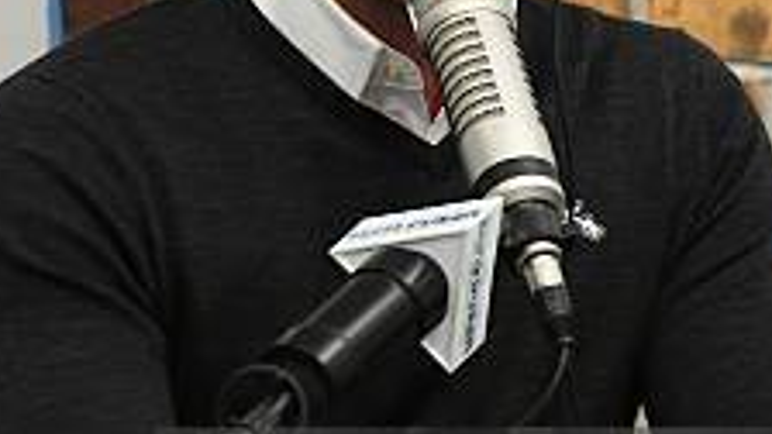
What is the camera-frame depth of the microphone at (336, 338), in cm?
287.6
